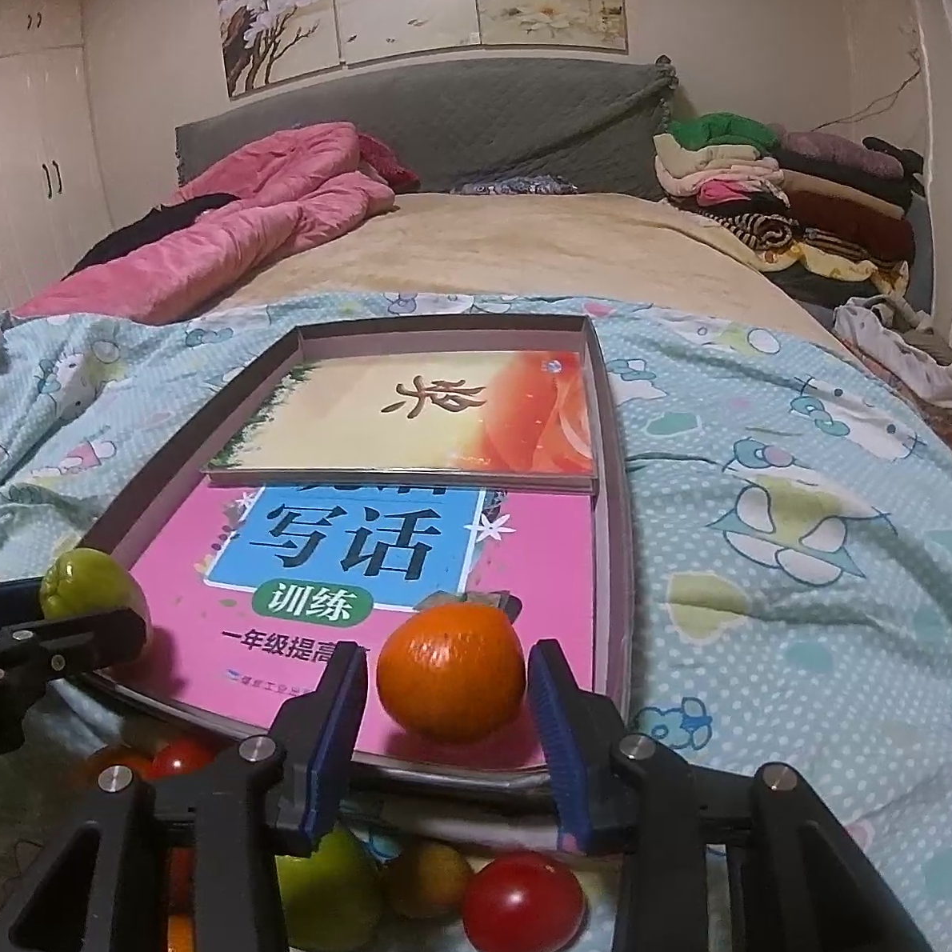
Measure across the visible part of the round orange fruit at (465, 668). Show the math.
Actual size ≈ 3.4 cm
Opposite edges: (375, 668), (526, 668)
Size in pixels = 526 - 375 = 151 px
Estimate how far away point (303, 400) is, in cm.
29.0
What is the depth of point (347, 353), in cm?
33.8
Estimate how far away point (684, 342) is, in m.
0.326
